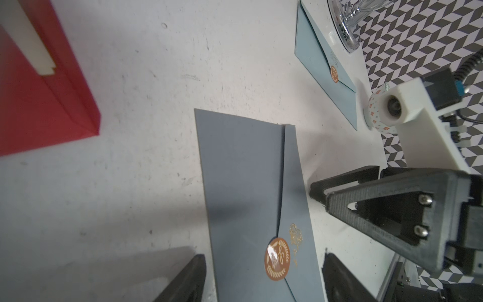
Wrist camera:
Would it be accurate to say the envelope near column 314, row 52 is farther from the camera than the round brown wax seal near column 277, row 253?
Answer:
yes
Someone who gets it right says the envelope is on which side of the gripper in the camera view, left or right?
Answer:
right
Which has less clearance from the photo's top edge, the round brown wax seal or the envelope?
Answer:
the envelope
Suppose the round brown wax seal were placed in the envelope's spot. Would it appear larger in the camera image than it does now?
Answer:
no
